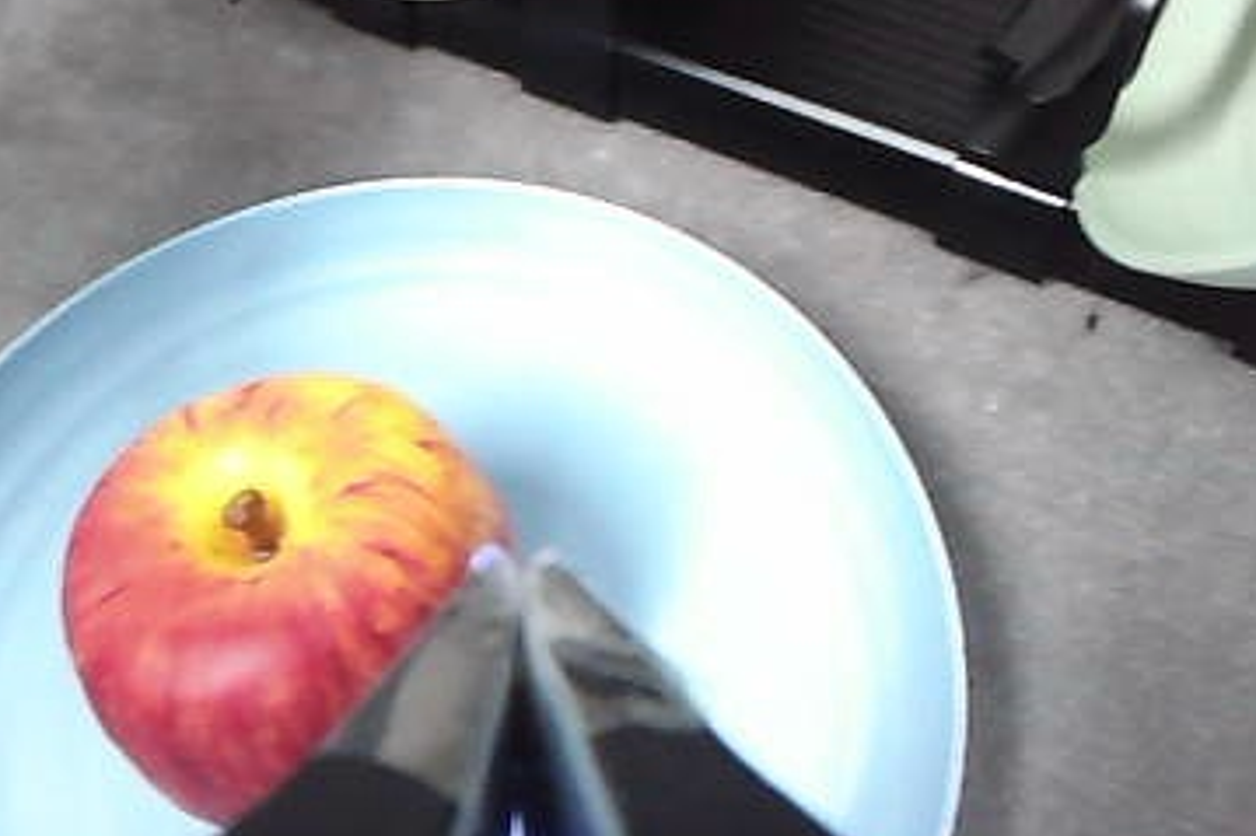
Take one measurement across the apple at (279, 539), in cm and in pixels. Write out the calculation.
Real span ~ 6.5 cm
Edge pixels: (100, 719), (416, 403)
Span in the image = sqrt((416 - 100)**2 + (719 - 403)**2) = 447 px
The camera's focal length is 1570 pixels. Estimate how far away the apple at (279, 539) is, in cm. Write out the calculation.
Distance from the camera = focal length * real span / span in the image = 1570 * 6.5 / 447 = 22.8 cm
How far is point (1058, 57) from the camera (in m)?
0.32
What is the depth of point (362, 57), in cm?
37.7
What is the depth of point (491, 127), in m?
0.36
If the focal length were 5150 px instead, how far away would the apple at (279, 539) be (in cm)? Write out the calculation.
Distance from the camera = focal length * real span / span in the image = 5150 * 6.5 / 447 = 74.9 cm
